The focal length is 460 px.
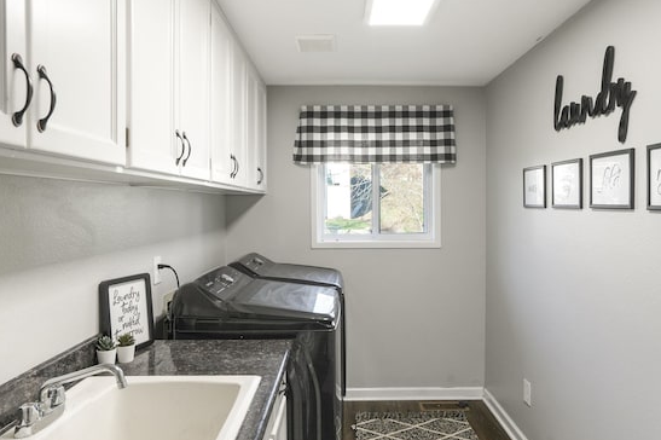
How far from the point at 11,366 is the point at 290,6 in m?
1.69

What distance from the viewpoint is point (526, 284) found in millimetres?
2711

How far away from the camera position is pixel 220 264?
3292 mm

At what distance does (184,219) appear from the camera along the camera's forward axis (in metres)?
2.48

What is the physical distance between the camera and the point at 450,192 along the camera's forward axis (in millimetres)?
3424

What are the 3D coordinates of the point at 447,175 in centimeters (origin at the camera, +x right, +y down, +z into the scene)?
(88, -33, 342)

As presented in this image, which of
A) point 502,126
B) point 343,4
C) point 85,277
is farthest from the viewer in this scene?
point 502,126

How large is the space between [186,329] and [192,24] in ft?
4.01

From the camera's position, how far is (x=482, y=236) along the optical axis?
3.44 m

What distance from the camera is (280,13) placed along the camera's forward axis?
6.91 feet

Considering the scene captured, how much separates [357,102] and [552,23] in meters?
1.50

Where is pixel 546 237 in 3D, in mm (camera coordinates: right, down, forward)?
(1162, 94, 2433)

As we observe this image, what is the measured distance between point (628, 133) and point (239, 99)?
1.79 meters

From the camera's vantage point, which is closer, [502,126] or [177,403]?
[177,403]

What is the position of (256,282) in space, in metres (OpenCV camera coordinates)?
(-0.41, 0.34, 2.56)

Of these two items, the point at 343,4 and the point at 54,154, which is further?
the point at 343,4

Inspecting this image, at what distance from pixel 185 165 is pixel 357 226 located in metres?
2.16

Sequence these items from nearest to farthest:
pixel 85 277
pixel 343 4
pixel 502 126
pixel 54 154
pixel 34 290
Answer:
pixel 54 154 → pixel 34 290 → pixel 85 277 → pixel 343 4 → pixel 502 126

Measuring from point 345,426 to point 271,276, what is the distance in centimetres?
117

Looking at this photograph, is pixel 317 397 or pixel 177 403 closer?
pixel 177 403

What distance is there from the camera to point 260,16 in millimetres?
2132

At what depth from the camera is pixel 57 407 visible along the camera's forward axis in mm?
1164

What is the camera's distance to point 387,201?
11.7 feet
